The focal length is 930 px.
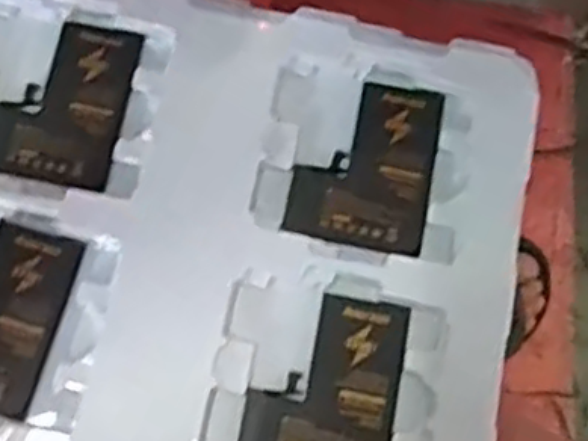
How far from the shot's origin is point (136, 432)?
37.0 cm

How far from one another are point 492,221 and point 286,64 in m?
0.113

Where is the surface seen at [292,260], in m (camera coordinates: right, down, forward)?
(-0.001, 0.017, 0.394)

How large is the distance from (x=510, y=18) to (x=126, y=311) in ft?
2.560

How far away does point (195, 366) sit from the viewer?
1.241 feet

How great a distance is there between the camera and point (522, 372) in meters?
0.966

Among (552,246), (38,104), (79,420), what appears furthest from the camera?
(552,246)

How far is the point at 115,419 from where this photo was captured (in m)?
0.371

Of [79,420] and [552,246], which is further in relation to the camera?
[552,246]

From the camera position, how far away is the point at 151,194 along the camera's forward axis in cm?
39.4

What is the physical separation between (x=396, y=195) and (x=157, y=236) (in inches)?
4.13

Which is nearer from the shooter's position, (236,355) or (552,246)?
(236,355)

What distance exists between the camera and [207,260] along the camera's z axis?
38.8 cm

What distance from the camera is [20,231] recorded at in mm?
388

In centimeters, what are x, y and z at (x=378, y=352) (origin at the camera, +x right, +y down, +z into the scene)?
(3.5, 5.5, 38.9)

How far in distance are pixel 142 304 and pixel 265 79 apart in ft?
0.367

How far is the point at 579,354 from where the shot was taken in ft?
3.167

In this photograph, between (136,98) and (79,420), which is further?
(136,98)

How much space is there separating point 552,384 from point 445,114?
61.9 cm

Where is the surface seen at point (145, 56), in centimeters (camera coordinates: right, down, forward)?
(-6.6, -7.3, 41.2)

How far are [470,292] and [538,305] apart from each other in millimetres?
389

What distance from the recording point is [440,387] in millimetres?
383

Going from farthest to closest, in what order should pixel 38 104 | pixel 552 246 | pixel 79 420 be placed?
pixel 552 246 → pixel 38 104 → pixel 79 420
